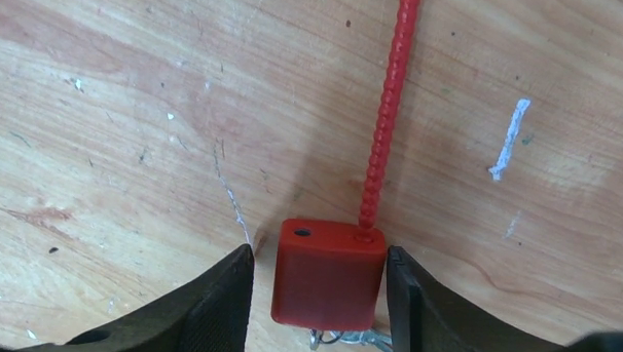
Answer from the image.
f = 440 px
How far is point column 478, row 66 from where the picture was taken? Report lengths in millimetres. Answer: 125
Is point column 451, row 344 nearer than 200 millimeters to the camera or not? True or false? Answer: true
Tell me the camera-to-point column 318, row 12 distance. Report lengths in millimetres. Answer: 125
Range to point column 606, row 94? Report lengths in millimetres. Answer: 123
